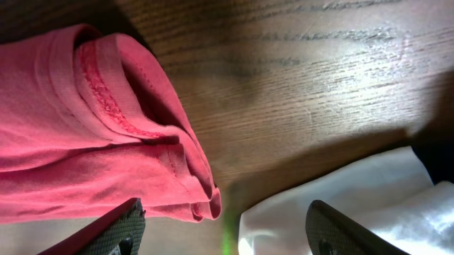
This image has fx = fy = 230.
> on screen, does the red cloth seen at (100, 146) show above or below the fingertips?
above
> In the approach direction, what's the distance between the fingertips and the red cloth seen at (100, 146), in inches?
0.9 inches
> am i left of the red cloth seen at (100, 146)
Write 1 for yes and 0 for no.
0
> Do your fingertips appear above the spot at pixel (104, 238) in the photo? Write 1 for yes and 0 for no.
1
